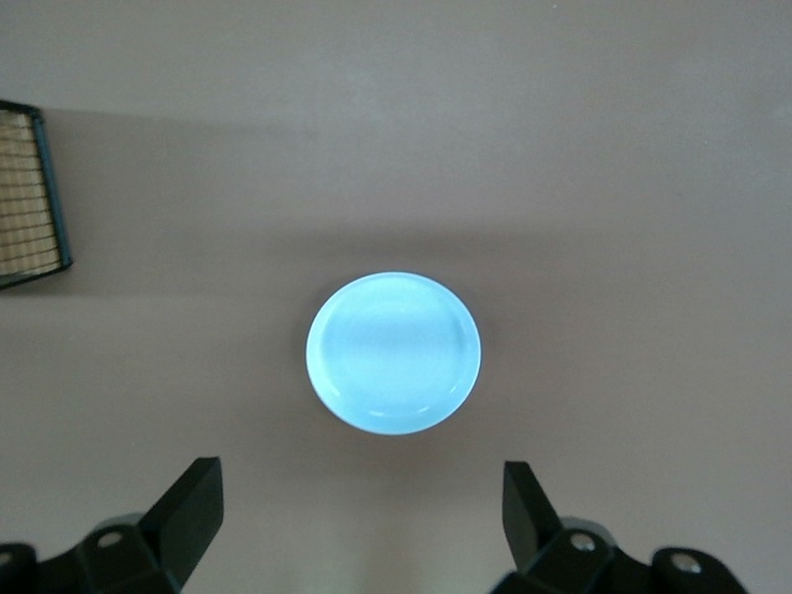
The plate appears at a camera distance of 52.1 cm.
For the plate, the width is 18.8 cm.
